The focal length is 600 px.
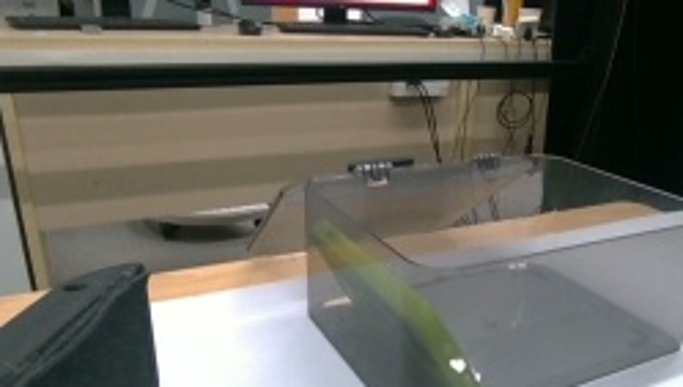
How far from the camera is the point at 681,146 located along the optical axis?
59.96 inches

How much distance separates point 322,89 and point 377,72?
313 millimetres

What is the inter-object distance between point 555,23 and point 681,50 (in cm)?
34.4

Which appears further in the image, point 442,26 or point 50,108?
point 442,26

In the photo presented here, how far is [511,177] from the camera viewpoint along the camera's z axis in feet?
1.616

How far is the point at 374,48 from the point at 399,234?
1175 millimetres

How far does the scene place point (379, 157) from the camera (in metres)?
1.692

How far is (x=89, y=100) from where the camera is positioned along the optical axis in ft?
4.437

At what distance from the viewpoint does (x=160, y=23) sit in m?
1.615

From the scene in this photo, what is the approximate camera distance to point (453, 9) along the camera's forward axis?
6.854ft

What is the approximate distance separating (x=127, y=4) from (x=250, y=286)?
1.525 m

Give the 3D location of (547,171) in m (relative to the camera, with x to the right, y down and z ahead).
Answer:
(0.174, -0.018, 0.497)

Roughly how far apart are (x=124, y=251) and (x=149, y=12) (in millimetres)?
779

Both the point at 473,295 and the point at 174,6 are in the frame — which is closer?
the point at 473,295

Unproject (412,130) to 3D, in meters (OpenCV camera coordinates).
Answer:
(0.204, -0.175, 1.695)

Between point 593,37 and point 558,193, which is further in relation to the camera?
point 593,37

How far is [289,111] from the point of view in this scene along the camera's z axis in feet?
5.045

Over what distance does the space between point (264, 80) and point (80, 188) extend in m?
0.547

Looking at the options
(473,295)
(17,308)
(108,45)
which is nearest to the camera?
(473,295)

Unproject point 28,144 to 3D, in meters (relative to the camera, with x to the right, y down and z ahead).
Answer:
(-0.669, -0.103, 1.330)

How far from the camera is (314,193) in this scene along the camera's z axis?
1.258 feet

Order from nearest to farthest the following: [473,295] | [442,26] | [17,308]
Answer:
1. [473,295]
2. [17,308]
3. [442,26]

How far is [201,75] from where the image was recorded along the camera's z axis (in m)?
1.124
